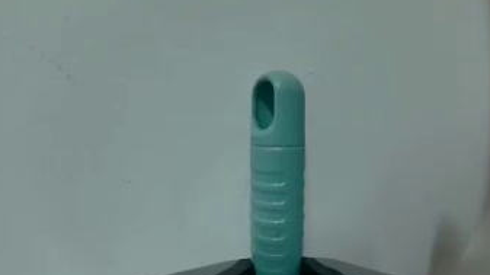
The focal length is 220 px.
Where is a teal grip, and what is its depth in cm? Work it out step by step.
Location: (278, 99)
Edges: (252, 187), (303, 187)
Span in pixels = 303 - 252 = 51 px
Real span ≈ 2.1 cm
Distance from the camera = focal length × real span / span in pixels = 220 × 2.1 / 51 = 9.1 cm
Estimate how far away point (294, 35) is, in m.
0.08
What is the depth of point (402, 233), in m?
0.15
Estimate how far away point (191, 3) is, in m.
0.07
